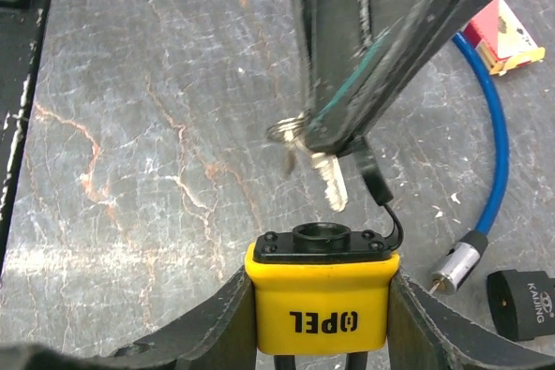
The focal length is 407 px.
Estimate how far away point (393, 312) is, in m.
0.124
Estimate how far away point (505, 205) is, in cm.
38.1
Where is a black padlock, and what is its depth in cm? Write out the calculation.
Pixel: (533, 301)
Endpoints: (532, 271), (540, 336)
Span in pixels = √((540 − 532)² + (336 − 271)²) = 65 px
Physical span ≈ 5.2 cm
Depth = focal length × physical span / span in pixels = 407 × 5.2 / 65 = 32.6 cm
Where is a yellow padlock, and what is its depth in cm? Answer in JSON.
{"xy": [322, 319], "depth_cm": 12.8}
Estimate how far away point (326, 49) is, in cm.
13.3
